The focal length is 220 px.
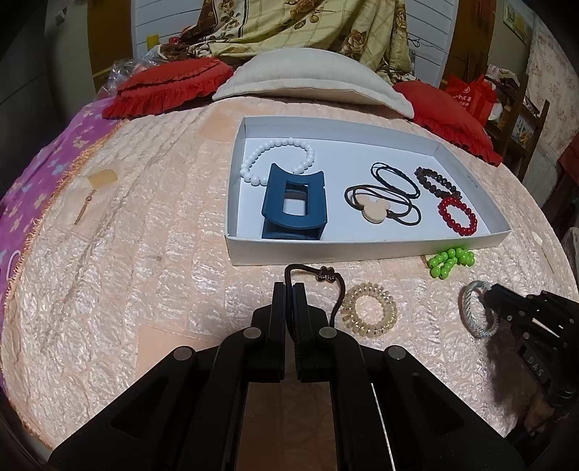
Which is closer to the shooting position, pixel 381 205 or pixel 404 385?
pixel 404 385

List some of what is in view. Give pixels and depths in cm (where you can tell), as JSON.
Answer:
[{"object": "thin dark cord tie", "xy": [311, 275]}, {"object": "beige mouse-shaped charm", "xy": [376, 208], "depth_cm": 19.9}]

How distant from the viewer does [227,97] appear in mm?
372

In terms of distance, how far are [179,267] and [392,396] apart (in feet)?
0.52

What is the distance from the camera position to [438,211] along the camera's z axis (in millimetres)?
220

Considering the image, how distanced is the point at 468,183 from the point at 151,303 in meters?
0.41

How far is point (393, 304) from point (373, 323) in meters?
0.02

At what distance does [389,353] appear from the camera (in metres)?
0.07

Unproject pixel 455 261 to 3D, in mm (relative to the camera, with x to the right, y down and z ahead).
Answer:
(164, 23, 171)

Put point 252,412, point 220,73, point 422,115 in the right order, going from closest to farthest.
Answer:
point 252,412, point 220,73, point 422,115

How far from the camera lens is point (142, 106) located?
335 millimetres

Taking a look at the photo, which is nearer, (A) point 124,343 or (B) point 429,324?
(A) point 124,343

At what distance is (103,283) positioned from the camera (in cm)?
13.2

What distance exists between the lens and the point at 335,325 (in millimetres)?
137

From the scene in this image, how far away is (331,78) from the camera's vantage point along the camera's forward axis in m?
0.36

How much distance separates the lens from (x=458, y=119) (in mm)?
390

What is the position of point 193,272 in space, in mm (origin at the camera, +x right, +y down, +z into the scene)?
(-70, 26, 155)

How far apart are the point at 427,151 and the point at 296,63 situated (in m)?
0.31
